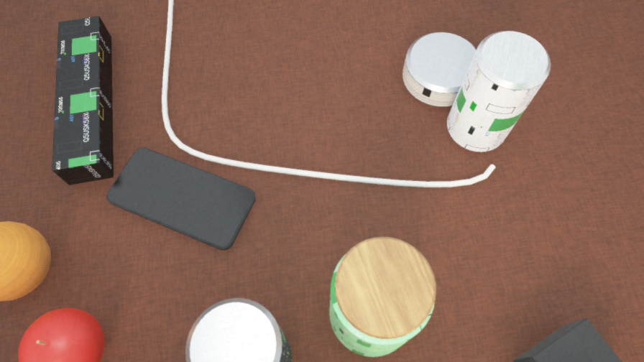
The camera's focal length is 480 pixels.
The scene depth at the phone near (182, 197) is 49 centimetres.
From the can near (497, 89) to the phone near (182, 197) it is 32 centimetres.
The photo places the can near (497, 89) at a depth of 42 centimetres.
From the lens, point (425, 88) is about 52 centimetres away.
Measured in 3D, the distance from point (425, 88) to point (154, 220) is 32 centimetres.
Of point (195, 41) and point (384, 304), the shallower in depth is point (384, 304).
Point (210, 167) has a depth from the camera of 52 centimetres.
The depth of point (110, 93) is 55 centimetres.
